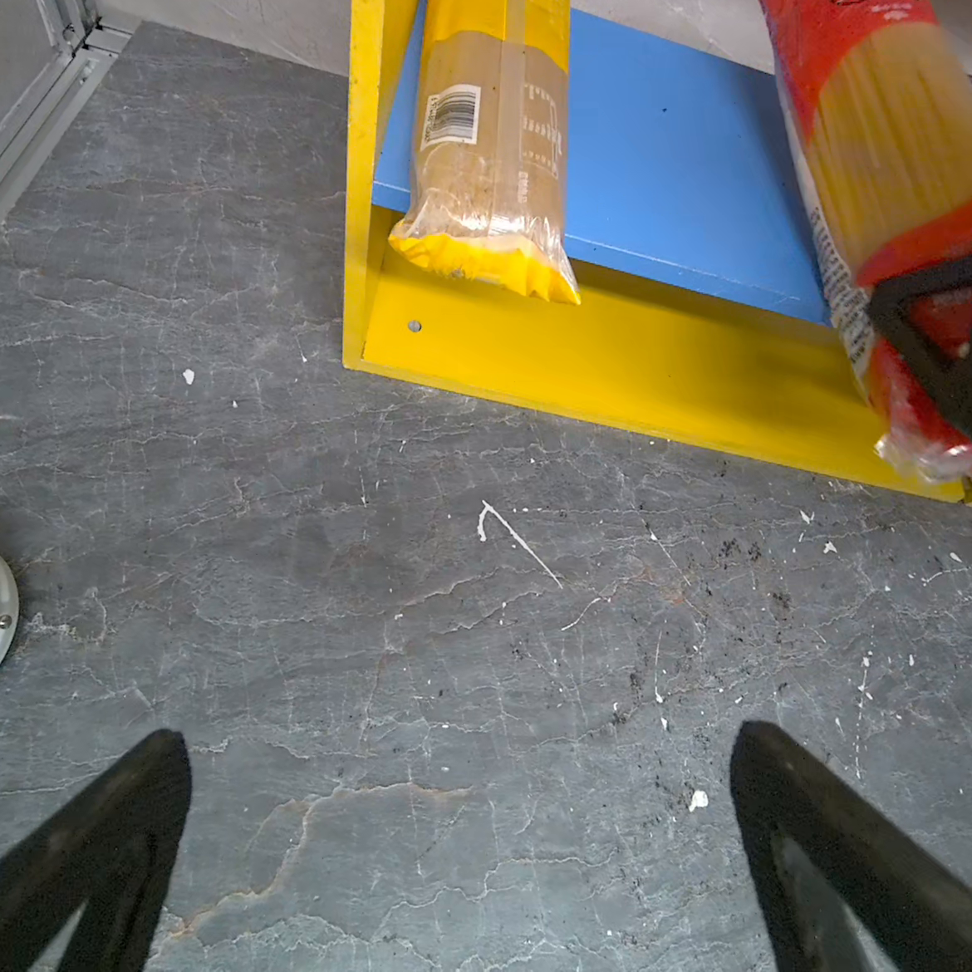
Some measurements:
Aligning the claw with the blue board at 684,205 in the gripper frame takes 12.2cm right and 6.2cm up.
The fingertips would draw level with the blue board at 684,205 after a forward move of 26.0cm.
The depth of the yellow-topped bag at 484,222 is 21.5cm.
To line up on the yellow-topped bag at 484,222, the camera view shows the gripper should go up.
